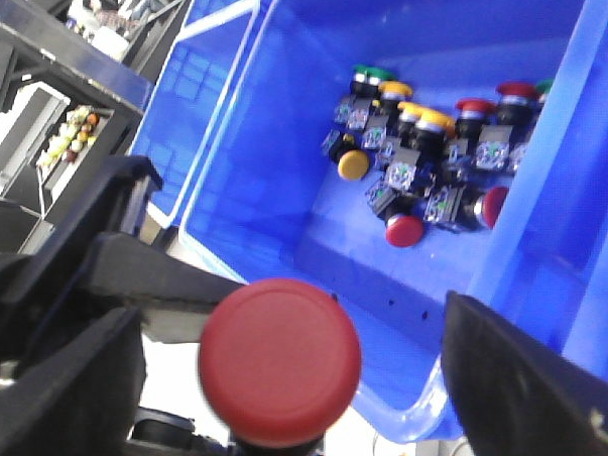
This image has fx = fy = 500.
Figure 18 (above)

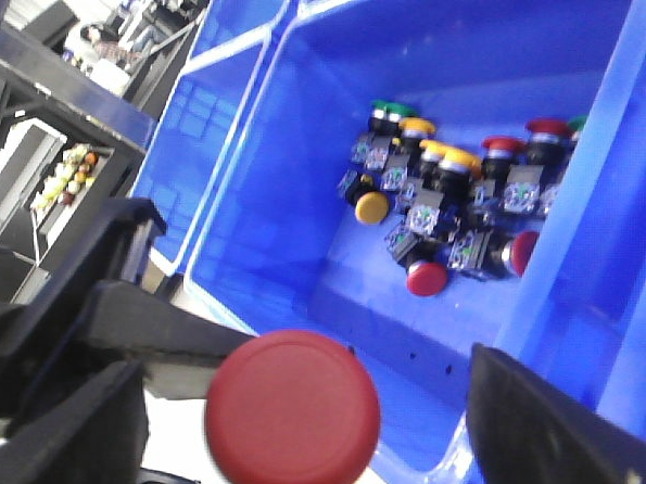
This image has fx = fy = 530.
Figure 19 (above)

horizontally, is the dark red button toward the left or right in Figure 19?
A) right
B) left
A) right
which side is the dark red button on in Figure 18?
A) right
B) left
A) right
